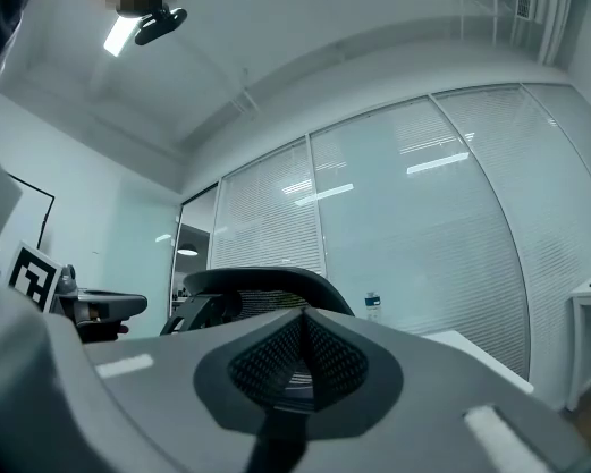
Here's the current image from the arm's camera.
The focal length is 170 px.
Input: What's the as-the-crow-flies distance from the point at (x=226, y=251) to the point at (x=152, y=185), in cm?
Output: Approximately 159.2 centimetres.
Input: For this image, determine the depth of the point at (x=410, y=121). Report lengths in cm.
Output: About 94.2 centimetres from the camera.
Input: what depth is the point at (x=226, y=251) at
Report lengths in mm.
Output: Depth: 1463 millimetres.
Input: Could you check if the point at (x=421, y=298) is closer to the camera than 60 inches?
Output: yes
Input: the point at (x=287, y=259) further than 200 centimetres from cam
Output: no
